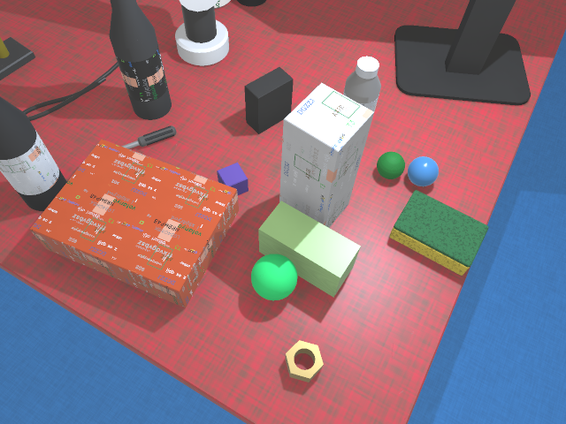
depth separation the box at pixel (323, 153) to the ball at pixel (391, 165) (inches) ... 7
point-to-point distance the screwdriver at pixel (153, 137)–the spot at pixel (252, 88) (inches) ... 6
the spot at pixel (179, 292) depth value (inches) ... 22
